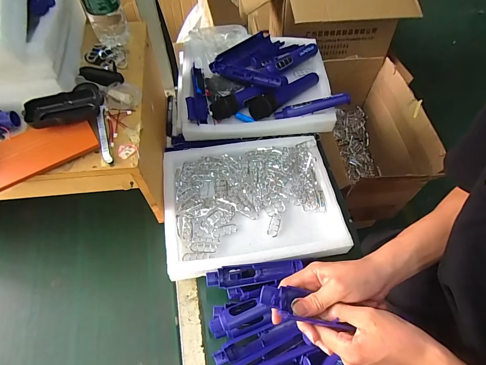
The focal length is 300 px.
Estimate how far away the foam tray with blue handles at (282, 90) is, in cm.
75.0
